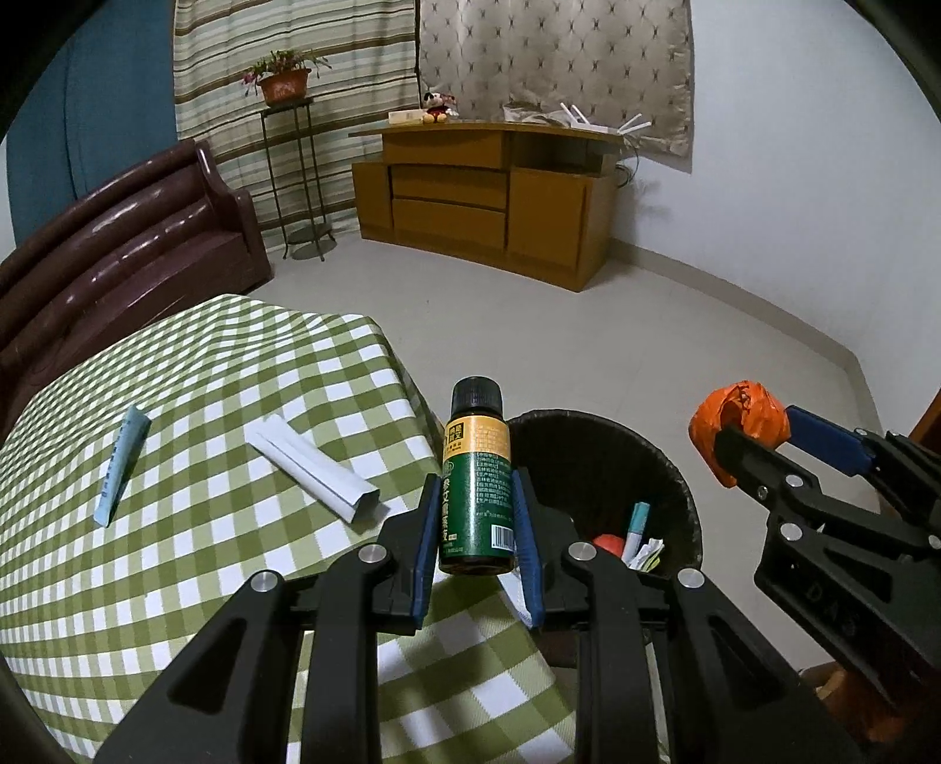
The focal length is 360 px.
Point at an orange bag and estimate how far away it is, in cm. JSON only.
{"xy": [764, 415], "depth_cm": 11.4}
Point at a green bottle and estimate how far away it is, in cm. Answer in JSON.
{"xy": [478, 494], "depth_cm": 10.3}
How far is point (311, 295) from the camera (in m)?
1.447
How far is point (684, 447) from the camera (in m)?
0.863
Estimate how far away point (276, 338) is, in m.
0.261
